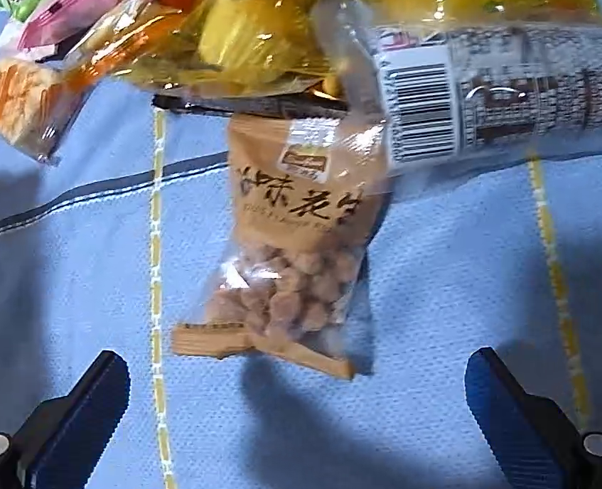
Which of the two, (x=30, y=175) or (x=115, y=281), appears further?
(x=30, y=175)

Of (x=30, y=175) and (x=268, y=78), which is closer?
(x=268, y=78)

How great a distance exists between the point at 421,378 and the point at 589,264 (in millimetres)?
73

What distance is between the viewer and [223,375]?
0.527ft

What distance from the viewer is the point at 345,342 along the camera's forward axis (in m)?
0.149

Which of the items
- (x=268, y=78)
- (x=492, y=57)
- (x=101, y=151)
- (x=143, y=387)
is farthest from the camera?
(x=101, y=151)

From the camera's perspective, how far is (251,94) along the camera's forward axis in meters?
0.143

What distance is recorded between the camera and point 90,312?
185mm

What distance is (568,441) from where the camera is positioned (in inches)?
2.67

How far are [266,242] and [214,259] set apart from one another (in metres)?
0.045

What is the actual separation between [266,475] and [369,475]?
0.126ft

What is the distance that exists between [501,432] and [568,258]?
0.078 m

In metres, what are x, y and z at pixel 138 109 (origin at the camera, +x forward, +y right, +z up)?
(0.203, -0.082, 0.068)

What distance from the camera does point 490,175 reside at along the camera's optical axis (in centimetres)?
14.8

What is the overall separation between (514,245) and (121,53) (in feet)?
0.537

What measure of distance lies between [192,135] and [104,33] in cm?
6.2

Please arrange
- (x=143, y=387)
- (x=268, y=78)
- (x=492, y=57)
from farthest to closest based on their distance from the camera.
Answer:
(x=143, y=387), (x=268, y=78), (x=492, y=57)

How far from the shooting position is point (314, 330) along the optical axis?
0.141m

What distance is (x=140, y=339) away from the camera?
174 millimetres

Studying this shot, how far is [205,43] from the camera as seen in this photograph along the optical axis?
0.136 meters

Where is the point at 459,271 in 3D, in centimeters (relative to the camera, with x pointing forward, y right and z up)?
(14.5, 5.5, -0.9)

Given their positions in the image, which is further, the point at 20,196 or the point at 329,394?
the point at 20,196

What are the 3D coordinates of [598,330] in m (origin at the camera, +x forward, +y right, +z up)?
(0.126, 0.104, -0.031)
